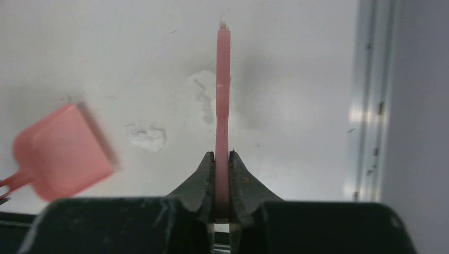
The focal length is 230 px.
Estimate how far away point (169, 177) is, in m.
0.409
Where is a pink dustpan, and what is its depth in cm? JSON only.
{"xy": [60, 155], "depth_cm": 43.6}
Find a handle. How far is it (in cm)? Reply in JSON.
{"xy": [22, 177], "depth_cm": 42.3}
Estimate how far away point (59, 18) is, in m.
0.400
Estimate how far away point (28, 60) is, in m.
0.419
